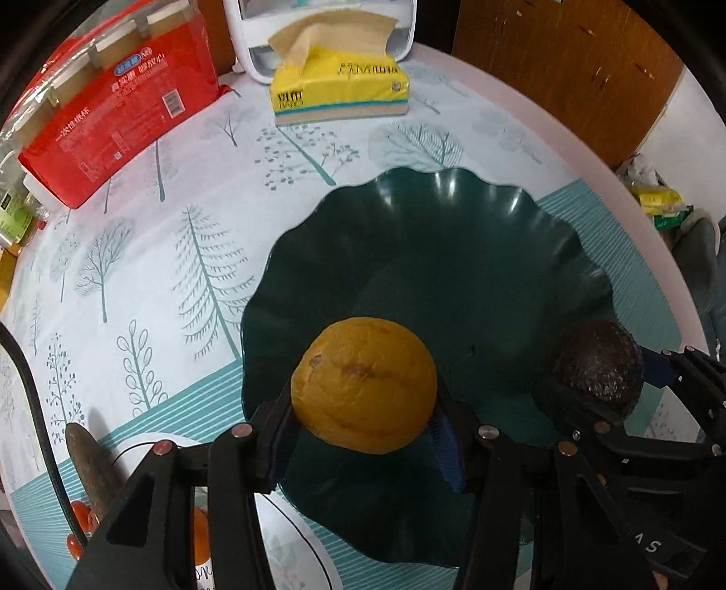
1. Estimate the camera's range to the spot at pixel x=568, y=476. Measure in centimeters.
4.8 centimetres
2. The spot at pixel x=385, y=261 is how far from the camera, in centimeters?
16.5 centimetres
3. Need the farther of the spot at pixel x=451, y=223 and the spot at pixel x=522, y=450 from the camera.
The spot at pixel x=451, y=223
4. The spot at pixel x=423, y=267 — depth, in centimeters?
16.4 centimetres
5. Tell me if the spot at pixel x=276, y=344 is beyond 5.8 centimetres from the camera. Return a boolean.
True
